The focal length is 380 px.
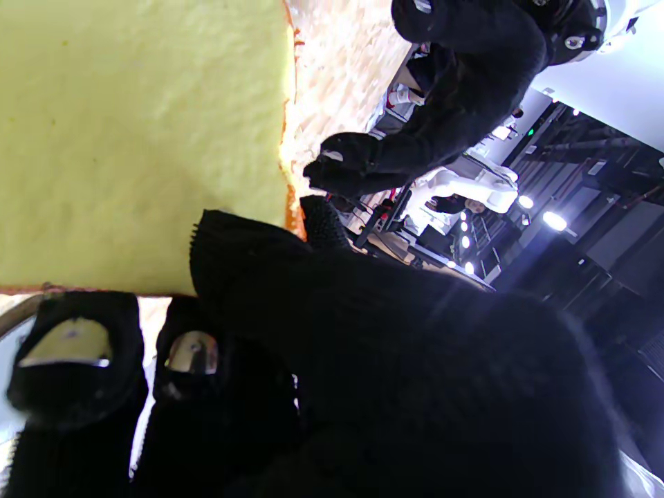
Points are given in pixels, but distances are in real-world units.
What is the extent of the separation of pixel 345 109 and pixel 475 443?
2.164 feet

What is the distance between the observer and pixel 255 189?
3.76 inches

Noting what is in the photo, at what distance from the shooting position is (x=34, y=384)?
0.06 m

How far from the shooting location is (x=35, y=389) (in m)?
0.06

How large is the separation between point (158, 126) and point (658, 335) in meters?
3.92

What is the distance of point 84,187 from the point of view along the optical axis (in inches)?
3.45

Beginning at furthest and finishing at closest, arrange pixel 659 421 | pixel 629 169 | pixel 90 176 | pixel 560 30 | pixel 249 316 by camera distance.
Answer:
pixel 629 169 > pixel 659 421 > pixel 560 30 > pixel 90 176 > pixel 249 316

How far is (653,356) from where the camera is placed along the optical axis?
3.07 metres

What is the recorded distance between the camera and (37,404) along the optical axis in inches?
2.19

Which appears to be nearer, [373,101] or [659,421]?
[373,101]

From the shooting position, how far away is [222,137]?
97 mm

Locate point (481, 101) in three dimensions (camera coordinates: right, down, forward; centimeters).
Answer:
(8.2, -8.3, 22.7)

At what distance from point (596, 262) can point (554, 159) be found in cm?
155.9

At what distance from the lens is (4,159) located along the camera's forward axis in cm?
8.6

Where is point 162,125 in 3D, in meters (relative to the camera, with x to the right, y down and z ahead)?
(-0.045, -0.033, 0.094)

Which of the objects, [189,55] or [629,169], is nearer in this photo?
[189,55]

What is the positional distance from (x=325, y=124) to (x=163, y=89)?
0.54 metres

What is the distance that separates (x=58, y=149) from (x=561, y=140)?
557.4cm

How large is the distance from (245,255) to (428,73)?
87.17 inches

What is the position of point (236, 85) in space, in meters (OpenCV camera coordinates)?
(-0.027, -0.045, 0.102)

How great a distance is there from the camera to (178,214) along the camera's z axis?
0.294 feet

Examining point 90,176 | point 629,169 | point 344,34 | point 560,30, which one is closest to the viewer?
point 90,176
